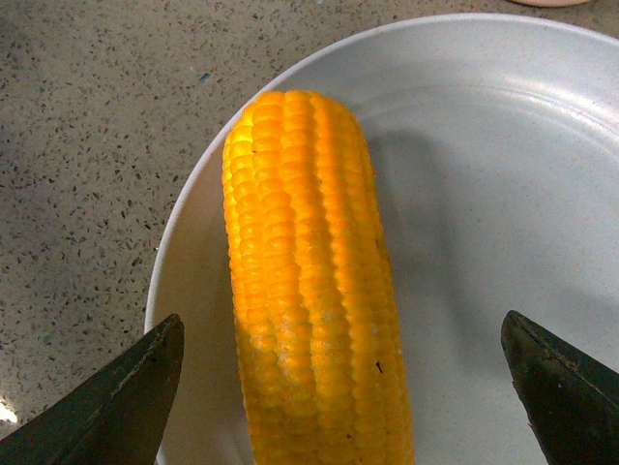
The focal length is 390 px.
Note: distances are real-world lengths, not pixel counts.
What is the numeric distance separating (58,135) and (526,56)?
0.636 feet

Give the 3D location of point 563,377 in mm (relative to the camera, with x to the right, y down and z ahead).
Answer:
(52, 29, 78)

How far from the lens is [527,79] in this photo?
0.150 meters

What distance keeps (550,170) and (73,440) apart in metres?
0.172

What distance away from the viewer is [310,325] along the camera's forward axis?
93mm

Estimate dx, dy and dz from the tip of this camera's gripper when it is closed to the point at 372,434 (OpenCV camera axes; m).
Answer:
(0.007, 0.024, -0.011)

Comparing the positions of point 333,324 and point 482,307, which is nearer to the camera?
point 333,324

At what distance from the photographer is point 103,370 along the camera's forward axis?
0.076 meters

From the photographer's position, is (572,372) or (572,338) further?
(572,338)

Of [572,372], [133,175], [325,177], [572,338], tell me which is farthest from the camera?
[133,175]

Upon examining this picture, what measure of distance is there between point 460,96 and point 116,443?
0.159m

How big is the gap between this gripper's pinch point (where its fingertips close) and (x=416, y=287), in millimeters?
51

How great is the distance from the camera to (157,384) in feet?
0.274

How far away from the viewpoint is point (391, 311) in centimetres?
10.3

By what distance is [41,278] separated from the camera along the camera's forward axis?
0.487 ft

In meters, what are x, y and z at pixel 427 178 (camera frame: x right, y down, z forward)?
(0.046, -0.023, 0.151)

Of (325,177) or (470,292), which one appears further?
(470,292)

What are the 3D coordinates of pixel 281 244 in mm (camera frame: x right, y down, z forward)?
(-7, 2, 98)

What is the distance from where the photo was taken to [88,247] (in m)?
0.151

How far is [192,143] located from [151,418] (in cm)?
11.4

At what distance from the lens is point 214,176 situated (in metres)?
0.129

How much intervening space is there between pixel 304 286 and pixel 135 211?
0.095 m

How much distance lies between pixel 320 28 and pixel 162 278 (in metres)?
0.134

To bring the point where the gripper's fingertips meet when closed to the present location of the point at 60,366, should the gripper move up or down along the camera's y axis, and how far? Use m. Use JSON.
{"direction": "down", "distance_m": 0.025}

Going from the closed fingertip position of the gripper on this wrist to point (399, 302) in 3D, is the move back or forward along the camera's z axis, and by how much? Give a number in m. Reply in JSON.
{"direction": "forward", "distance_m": 0.039}

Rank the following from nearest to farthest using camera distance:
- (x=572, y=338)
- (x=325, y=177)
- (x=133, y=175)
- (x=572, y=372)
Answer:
(x=572, y=372) → (x=325, y=177) → (x=572, y=338) → (x=133, y=175)

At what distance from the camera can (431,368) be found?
133mm
